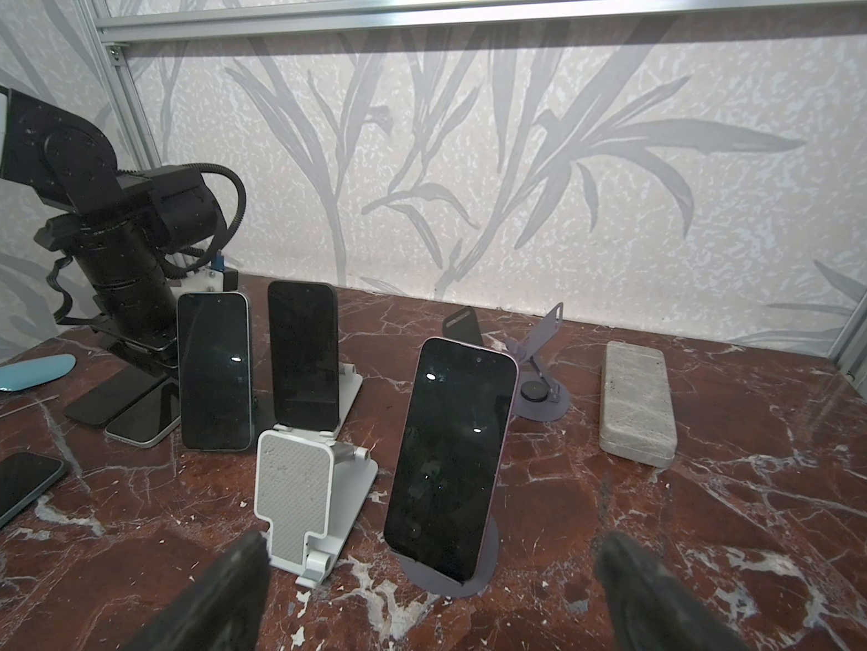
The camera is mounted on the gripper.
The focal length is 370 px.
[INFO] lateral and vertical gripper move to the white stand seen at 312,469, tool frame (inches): left by 3.5 / down by 4.6
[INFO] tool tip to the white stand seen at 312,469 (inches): 8.1
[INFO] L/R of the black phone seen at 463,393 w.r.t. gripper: right
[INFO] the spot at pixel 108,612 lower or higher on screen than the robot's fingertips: lower
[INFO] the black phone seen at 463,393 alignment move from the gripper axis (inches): right by 0.8 / down by 2.3
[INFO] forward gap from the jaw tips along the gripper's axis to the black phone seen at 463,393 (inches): 5.8
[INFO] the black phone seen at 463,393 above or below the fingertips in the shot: above
